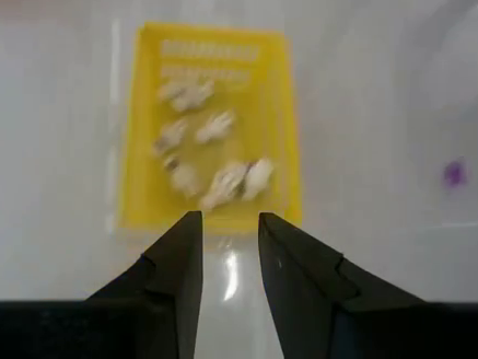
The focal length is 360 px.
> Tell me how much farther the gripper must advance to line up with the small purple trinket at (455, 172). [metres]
Approx. 0.188 m
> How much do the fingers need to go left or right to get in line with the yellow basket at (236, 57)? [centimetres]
1.8 cm to the right
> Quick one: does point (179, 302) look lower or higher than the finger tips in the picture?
Lower
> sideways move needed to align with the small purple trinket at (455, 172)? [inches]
8.3 in to the right
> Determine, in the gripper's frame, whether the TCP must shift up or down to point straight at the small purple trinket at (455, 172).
Down
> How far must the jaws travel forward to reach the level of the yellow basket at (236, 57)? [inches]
Approx. 7.7 in
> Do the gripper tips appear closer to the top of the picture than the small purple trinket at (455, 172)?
No
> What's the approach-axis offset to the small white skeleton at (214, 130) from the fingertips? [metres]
Approx. 0.177 m
